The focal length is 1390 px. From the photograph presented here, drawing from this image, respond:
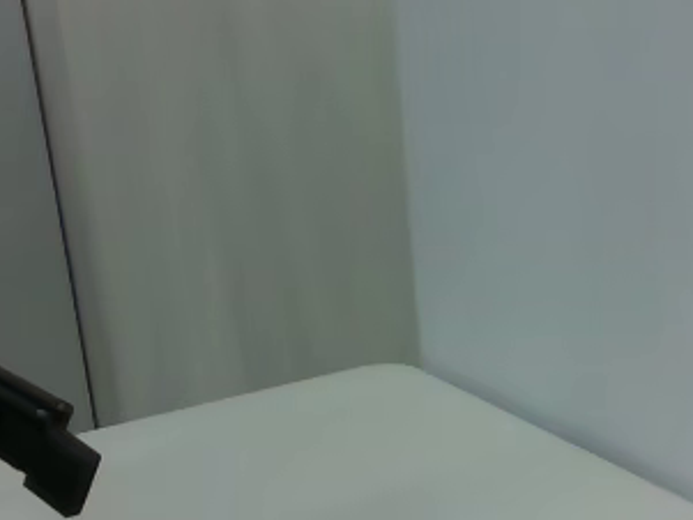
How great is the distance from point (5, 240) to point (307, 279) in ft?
2.707

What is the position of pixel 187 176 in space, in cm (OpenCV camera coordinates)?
(-17.7, -9.3, 156.0)

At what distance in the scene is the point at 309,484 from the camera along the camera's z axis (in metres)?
0.761

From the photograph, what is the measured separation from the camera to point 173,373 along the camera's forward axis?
5.787 feet

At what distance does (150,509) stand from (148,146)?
954 millimetres

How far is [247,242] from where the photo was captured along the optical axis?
1.441 m

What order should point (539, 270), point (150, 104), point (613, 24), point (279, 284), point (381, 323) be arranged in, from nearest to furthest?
point (613, 24) < point (539, 270) < point (381, 323) < point (279, 284) < point (150, 104)

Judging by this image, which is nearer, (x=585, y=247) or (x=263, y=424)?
(x=585, y=247)

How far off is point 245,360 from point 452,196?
2.286ft

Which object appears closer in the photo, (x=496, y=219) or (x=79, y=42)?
(x=496, y=219)

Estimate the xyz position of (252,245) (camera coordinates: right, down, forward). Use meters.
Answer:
(-0.097, -0.015, 1.429)

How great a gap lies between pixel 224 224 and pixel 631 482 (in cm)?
82.7

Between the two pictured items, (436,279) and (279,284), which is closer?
(436,279)

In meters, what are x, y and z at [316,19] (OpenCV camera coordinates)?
(-0.025, -0.203, 1.194)

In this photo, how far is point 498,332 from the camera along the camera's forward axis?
0.845m

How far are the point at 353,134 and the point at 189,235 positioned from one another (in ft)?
1.522

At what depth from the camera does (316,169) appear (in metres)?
1.255

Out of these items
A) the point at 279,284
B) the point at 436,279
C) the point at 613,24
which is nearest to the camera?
the point at 613,24

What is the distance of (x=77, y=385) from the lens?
2.093 metres

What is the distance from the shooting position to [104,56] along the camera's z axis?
1718 mm

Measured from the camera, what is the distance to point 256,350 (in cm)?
148.8

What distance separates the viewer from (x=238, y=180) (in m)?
1.423

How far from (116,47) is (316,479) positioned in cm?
101.3
